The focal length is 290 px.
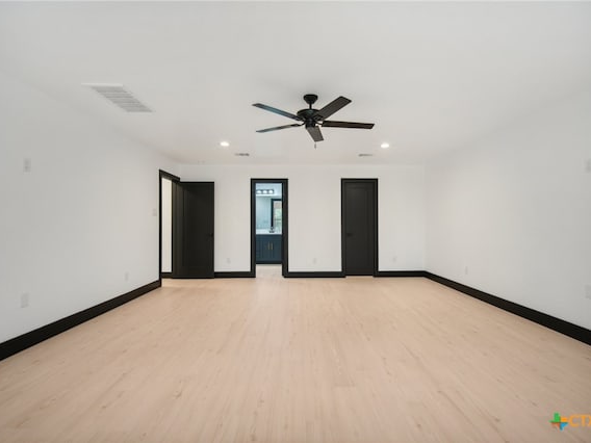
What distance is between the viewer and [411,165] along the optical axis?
676 centimetres

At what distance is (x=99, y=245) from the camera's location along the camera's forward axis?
4.03 m

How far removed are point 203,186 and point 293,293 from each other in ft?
10.7

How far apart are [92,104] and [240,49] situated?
2239mm

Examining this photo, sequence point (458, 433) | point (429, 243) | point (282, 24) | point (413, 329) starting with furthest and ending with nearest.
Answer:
1. point (429, 243)
2. point (413, 329)
3. point (282, 24)
4. point (458, 433)

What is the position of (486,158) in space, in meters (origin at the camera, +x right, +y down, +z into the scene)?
(3.03, -1.00, 4.44)

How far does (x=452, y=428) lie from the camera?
5.47 feet

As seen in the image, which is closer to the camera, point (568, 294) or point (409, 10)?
point (409, 10)

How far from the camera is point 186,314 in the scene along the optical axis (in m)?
4.01

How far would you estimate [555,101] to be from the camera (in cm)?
323

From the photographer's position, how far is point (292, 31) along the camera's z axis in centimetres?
209

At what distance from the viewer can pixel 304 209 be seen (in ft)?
22.2

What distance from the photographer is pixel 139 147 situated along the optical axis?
5.03 metres

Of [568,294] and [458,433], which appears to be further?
[568,294]

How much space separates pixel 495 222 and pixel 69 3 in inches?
206

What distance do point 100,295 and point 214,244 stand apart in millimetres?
2835

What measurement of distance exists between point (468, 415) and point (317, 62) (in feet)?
9.31

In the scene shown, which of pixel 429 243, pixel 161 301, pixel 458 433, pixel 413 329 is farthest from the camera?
pixel 429 243

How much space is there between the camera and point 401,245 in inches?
264

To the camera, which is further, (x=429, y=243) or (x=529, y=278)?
(x=429, y=243)

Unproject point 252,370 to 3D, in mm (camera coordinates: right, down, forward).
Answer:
(-356, 1245, 2409)

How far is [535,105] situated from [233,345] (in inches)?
174

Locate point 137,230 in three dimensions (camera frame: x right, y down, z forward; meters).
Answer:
(-2.67, 0.15, 5.00)
